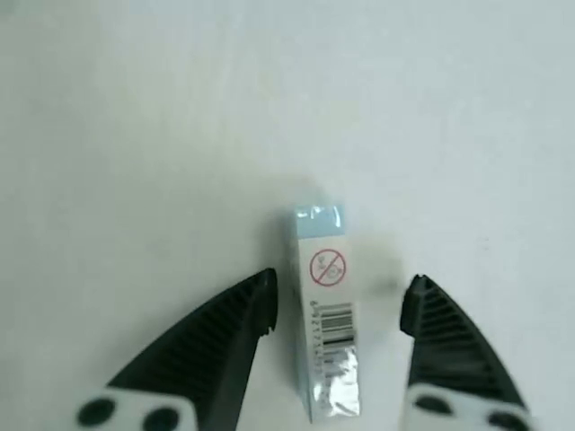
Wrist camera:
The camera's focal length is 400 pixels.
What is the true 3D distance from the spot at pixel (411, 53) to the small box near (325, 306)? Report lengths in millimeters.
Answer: 99 millimetres.
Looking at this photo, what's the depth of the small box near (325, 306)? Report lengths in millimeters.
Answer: 130 millimetres.
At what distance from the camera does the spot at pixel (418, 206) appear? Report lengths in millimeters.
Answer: 158 millimetres.
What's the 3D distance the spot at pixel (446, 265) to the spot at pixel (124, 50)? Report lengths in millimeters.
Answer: 140 millimetres.
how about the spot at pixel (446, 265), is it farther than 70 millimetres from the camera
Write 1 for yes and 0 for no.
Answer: 1
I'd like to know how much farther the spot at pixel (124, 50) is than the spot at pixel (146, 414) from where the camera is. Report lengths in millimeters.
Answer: 56 millimetres.
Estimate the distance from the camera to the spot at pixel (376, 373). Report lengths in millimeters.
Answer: 159 millimetres.
